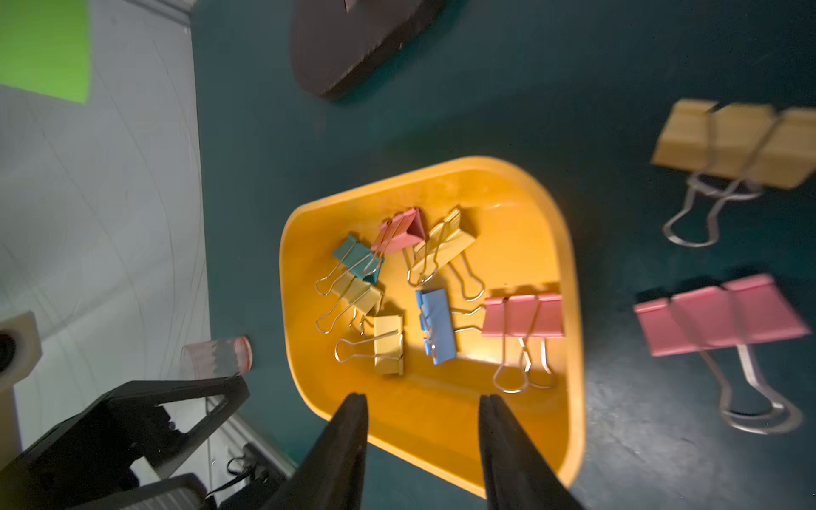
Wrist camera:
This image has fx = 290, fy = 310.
Question: In a frame centered on the blue clip located at 432,300 with image x pointing right, is the x coordinate of the pink clip located at 701,314 negative or positive?
Answer: positive

Question: If a zoomed-in crop is centered on the blue clip located at 432,300 and I want it on the pink clip located at 701,314 instead, which way do I slide the crop, left or right?
Answer: right

